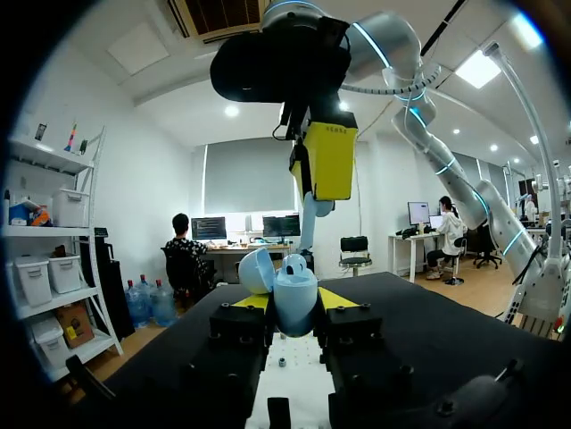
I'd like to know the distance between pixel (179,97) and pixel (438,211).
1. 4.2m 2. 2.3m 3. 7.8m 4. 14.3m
1
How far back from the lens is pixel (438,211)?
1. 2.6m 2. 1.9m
1
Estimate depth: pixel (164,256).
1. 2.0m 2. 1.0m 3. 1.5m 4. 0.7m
1
